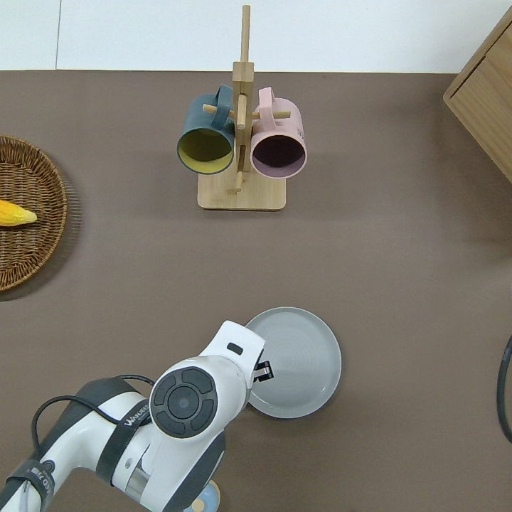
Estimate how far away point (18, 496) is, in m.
0.455
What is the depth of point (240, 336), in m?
0.653
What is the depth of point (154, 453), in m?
0.508
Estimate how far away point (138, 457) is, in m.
0.525
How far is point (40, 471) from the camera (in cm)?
48.0
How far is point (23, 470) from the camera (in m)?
0.478
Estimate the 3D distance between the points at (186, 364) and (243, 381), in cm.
12.1
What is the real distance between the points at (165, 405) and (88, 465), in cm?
13.3
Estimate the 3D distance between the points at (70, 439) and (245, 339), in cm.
23.8
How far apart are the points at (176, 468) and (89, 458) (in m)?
0.101
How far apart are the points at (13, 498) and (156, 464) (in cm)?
13.3
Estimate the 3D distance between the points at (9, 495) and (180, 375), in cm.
18.6
